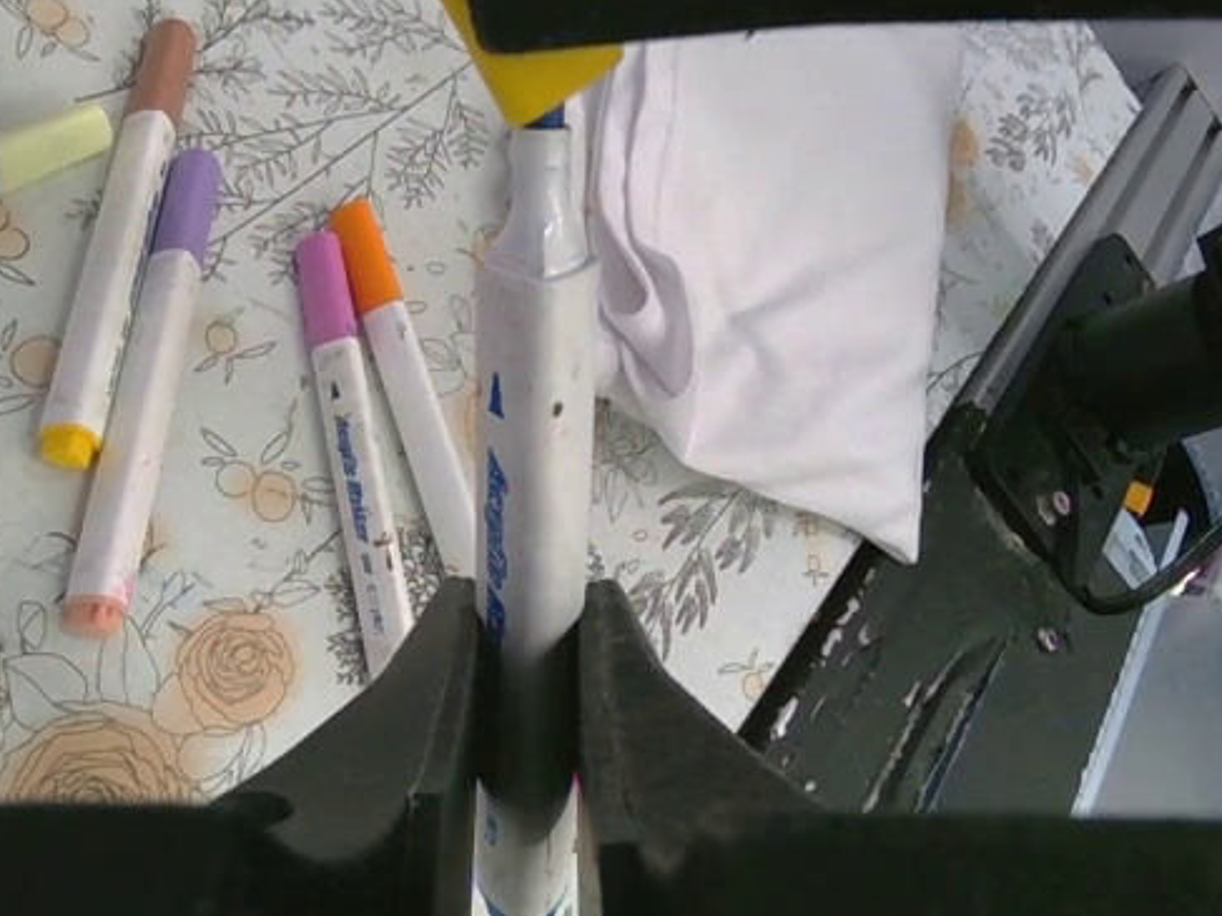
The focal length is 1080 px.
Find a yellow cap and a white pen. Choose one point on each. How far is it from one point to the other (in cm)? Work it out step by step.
Yellow cap: at (69, 450), depth ≈ 23.2 cm
White pen: at (540, 264), depth ≈ 10.2 cm
Difference in the image plane ≈ 10.4 cm
Depth difference = 23.2 − 10.2 = 13.0 cm
Total distance = √(difference in the image plane² + depth difference²) = √(10.4² + 13.0²) = 16.6 cm
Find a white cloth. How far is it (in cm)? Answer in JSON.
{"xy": [761, 139], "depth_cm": 36.6}
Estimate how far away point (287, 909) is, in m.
0.045
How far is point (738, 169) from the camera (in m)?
0.359
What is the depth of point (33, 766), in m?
0.219
